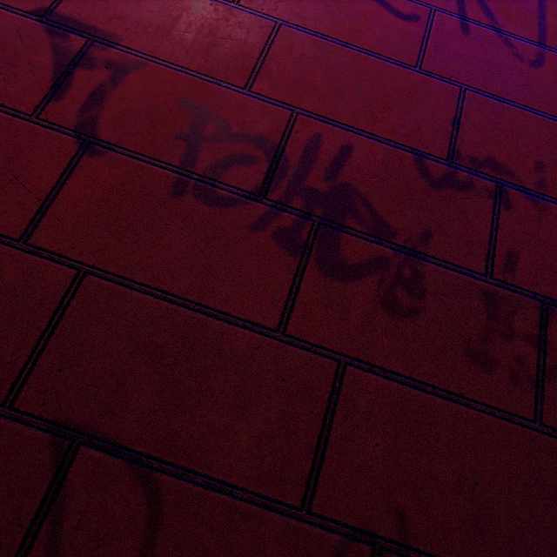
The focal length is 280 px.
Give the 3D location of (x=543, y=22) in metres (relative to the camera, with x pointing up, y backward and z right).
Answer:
(1.50, -1.62, 1.55)

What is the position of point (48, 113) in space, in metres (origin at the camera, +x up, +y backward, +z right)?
(0.69, -1.17, -0.96)

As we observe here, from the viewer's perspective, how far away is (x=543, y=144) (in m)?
1.38

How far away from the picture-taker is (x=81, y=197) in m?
1.08

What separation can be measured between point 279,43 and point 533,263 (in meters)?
1.56

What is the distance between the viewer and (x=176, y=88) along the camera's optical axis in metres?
1.26

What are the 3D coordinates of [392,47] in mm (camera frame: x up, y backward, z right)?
(1207, -1455, 593)

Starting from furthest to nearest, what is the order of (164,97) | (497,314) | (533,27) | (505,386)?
(533,27)
(164,97)
(497,314)
(505,386)

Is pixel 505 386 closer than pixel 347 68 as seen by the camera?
Yes

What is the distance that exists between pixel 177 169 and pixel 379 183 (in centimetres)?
87

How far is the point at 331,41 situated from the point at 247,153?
2.68 feet

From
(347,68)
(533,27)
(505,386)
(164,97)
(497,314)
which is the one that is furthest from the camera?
(533,27)

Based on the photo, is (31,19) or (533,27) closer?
(31,19)

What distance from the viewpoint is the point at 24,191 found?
1.07 metres

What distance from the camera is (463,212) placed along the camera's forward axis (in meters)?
1.23

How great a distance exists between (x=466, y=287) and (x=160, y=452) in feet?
4.20

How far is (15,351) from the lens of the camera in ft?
3.03

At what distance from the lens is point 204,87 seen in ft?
4.18

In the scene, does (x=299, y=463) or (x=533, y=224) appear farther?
(x=533, y=224)

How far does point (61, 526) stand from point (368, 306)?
119 centimetres

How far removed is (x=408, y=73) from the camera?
1417 millimetres

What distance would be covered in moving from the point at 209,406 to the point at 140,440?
23 cm

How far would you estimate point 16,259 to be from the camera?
999 millimetres
